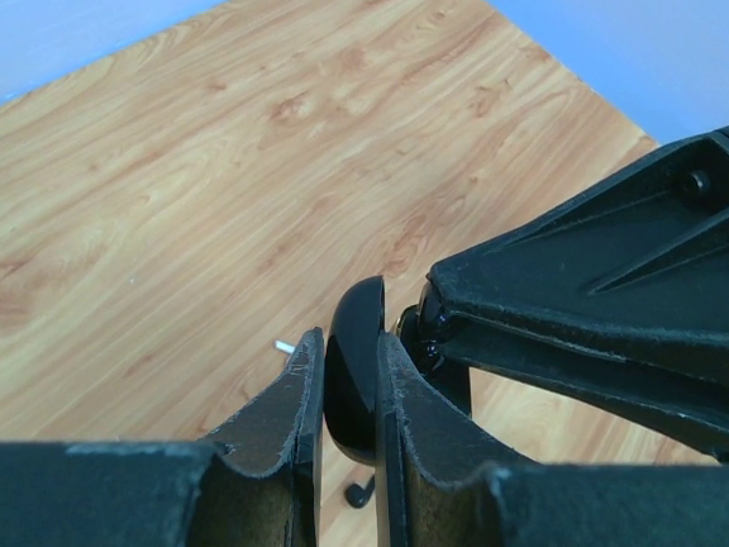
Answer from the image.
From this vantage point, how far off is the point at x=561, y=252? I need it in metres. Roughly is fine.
0.14
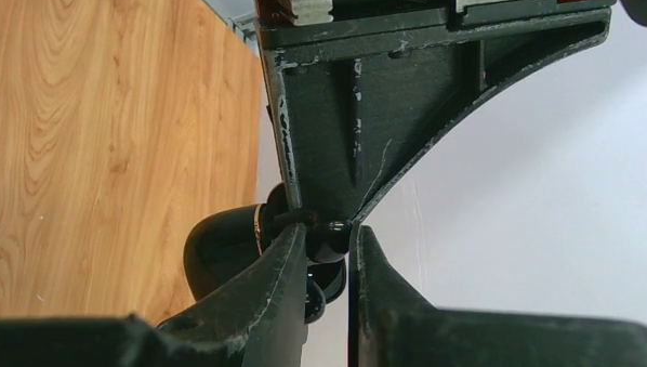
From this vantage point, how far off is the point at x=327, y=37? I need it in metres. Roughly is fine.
0.12
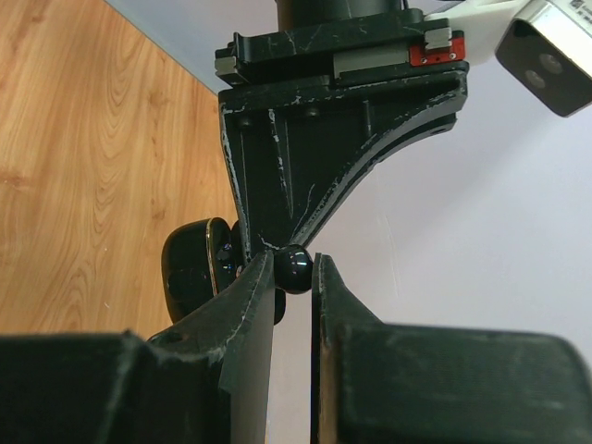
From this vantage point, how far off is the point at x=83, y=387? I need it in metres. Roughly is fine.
0.03
